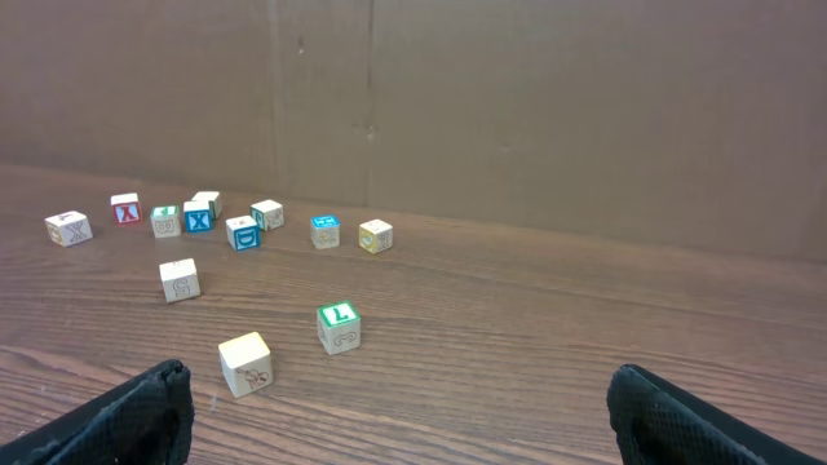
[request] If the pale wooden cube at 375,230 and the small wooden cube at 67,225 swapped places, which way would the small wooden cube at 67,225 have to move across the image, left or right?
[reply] Right
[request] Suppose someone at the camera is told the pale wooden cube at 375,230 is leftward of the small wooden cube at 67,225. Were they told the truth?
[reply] No
